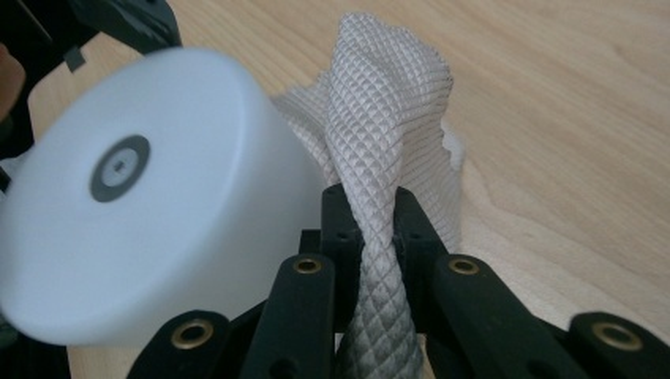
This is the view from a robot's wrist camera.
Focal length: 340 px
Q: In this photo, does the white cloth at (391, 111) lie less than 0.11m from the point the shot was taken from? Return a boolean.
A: True
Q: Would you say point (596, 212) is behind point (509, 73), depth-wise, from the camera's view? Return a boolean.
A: False
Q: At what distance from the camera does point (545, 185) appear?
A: 0.164m
